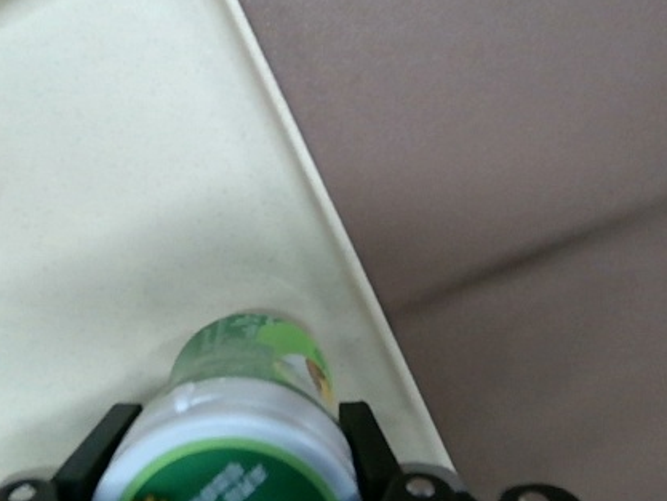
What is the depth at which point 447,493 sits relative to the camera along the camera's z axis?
0.108 metres

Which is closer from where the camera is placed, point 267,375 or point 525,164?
point 267,375

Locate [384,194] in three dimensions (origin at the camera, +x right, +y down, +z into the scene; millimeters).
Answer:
(16, -18, 202)

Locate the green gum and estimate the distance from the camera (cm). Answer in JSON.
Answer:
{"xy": [232, 469], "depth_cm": 11.6}

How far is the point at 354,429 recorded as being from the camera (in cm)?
13.2

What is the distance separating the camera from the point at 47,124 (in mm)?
190

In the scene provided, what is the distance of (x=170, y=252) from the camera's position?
0.658 feet

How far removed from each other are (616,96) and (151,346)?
171 mm

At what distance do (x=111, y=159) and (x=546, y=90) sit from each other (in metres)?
0.141

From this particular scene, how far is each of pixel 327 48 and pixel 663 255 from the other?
128 mm

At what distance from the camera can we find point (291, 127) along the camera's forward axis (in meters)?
0.190

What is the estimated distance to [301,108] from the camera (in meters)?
0.195

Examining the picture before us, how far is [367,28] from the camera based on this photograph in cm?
19.1

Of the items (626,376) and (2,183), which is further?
(626,376)

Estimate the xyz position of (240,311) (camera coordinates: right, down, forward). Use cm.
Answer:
(-3.1, 2.0, 20.5)

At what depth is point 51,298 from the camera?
202 millimetres

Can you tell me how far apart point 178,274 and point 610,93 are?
150 millimetres
